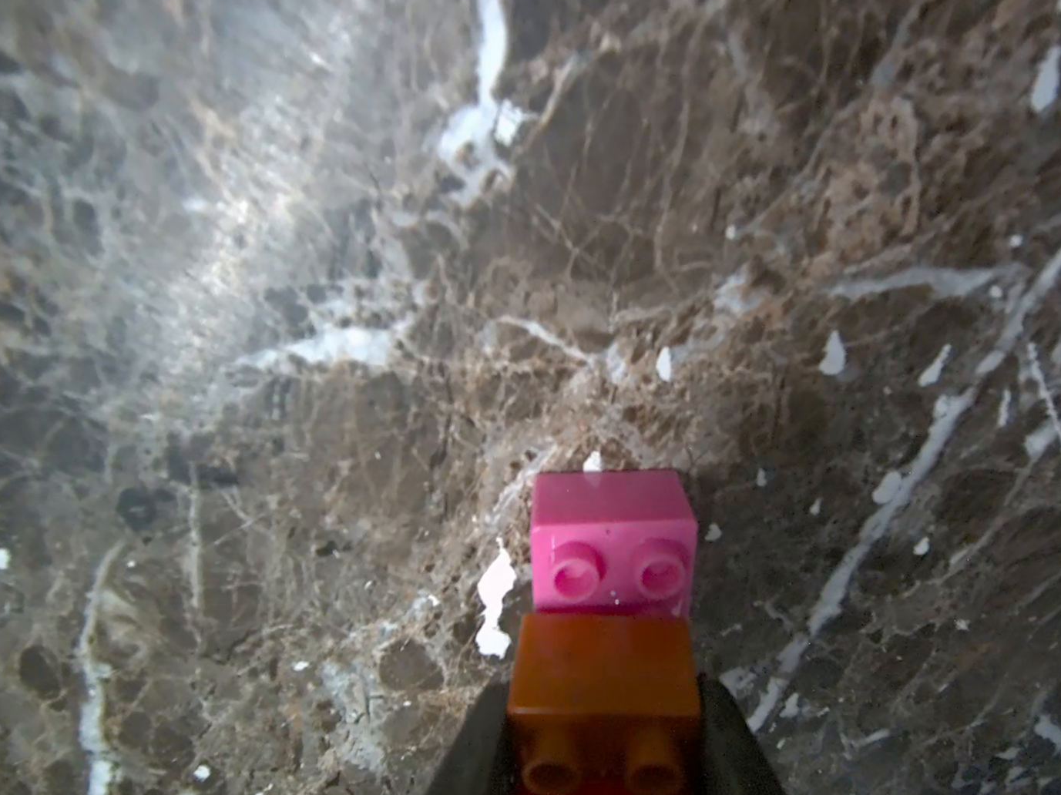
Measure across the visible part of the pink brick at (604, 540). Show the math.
True span ≈ 2.9 cm
Edge pixels: (531, 537), (695, 544)
Apparent span = √((695 - 531)² + (544 - 537)²) = 164 px
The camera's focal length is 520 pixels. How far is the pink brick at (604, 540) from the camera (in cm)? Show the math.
Distance from the camera = focal length × true span / apparent span = 520 × 2.9 / 164 = 9.2 cm
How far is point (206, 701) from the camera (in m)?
0.132
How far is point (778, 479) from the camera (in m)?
0.119
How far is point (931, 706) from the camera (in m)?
0.153
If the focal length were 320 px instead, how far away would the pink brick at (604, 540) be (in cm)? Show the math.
Distance from the camera = focal length × true span / apparent span = 320 × 2.9 / 164 = 5.7 cm
